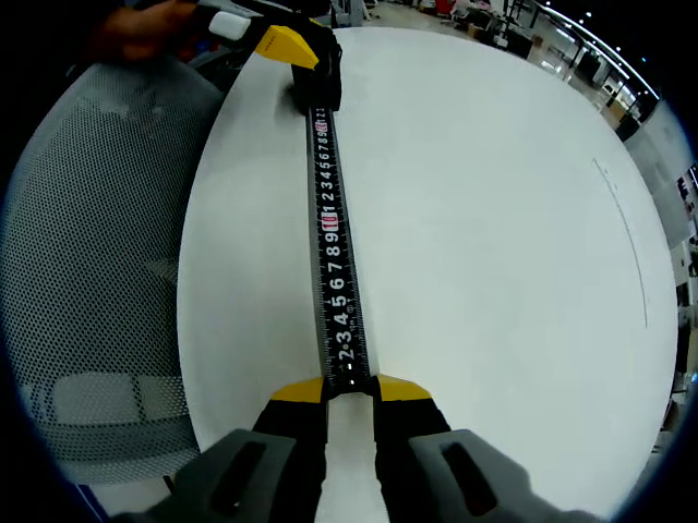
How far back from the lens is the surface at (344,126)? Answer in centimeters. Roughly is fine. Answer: Depth: 18 cm.
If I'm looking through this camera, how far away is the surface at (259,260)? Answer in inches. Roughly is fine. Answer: 6 in, roughly.
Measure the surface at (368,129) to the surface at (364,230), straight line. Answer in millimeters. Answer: It comes to 105 mm.
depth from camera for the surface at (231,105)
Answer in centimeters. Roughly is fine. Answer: I'd say 21 cm.
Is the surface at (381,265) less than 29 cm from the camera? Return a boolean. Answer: true
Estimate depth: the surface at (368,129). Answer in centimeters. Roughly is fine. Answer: It's 18 cm away.
